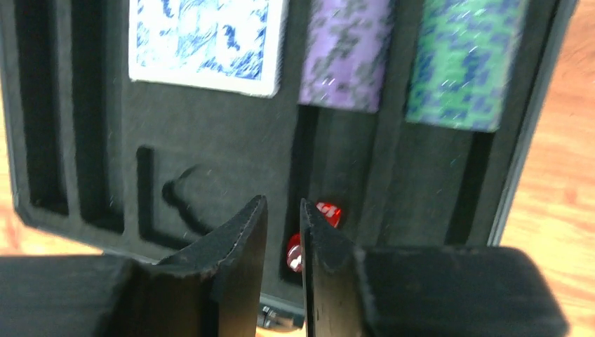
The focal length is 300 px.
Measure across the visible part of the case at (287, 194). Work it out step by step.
Physical size ≈ 16.9 cm
Opposite edges: (287, 19), (287, 315)
Size in the image = 315 - 19 = 296 px
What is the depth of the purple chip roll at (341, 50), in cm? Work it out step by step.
Physical size ≈ 3.6 cm
Opposite edges: (306, 46), (386, 57)
Size in the image = sqrt((386 - 306)^2 + (57 - 46)^2) = 81 px
Distance = focal length * physical size / size in the image = 300 * 3.6 / 81 = 13.3 cm
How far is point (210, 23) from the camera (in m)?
0.155
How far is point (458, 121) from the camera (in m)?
0.123
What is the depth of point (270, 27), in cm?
14.7
